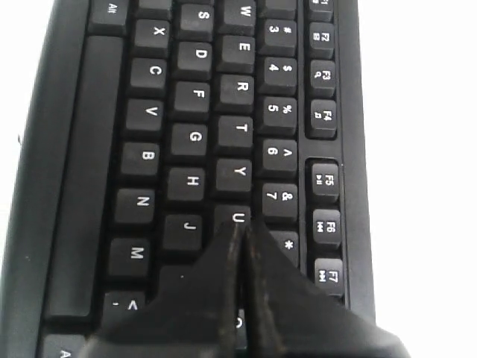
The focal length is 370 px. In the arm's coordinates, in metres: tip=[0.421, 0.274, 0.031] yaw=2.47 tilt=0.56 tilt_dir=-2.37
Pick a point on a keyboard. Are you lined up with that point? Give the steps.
Keyboard: pixel (186, 115)
Spot straight below the gripper: (235, 262)
Gap right in the image ≈ -0.022 m
Gap up in the image ≈ 0.060 m
Image right, in the arm's axes = (cos(yaw), sin(yaw)) = (cos(2.47), sin(2.47)) = (-0.783, 0.622)
Image up, in the arm's axes = (-sin(yaw), cos(yaw)) = (-0.622, -0.783)
Move = gap right × image right + gap up × image up = -0.022 × (-0.783, 0.622) + 0.060 × (-0.622, -0.783) = (-0.020, -0.061) m
New position = tip + move = (0.421, 0.274) + (-0.020, -0.061) = (0.401, 0.213) m
Length of the move = √((-0.020)² + (-0.061)²) = 0.064 m
Lined up (within 0.02 m)? 0.064 ≥ 0.02, so no
